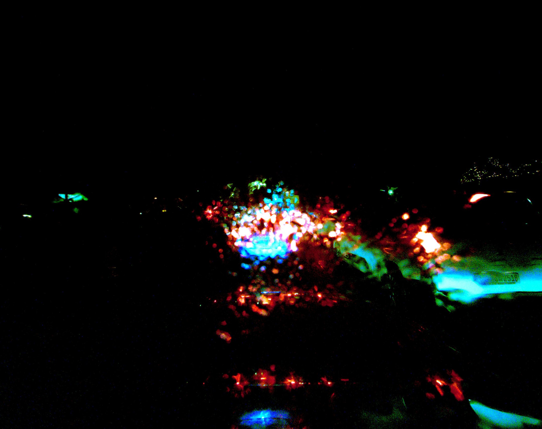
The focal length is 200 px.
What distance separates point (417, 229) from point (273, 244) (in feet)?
11.7

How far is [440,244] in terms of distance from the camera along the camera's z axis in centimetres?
265

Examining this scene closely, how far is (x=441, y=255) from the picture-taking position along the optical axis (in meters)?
2.64

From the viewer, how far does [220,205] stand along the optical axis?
5307 cm

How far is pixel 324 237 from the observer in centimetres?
985

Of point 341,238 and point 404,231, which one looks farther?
point 341,238

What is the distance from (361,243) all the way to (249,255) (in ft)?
9.65

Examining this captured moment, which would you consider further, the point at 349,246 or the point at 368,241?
the point at 349,246

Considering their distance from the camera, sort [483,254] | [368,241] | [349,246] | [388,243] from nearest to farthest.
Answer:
1. [483,254]
2. [388,243]
3. [368,241]
4. [349,246]

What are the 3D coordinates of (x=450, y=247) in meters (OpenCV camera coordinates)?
(2.27, 0.43, 2.62)

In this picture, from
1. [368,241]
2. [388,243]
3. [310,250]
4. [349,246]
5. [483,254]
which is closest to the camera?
[483,254]

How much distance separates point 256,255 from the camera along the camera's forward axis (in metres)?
5.62

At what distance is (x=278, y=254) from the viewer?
572cm

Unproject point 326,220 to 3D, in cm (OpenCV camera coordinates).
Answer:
(254, 34, 986)

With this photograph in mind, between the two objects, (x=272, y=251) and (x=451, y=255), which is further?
(x=272, y=251)

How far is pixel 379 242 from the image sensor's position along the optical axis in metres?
3.64

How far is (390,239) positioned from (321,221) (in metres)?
6.62

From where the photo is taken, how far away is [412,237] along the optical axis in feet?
9.28

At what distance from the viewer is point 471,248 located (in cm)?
259

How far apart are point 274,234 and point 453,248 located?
12.9 feet

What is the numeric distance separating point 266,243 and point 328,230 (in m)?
5.00

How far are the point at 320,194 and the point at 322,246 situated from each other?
39.4 metres

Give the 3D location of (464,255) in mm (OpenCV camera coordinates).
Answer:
(2419, 522, 2581)
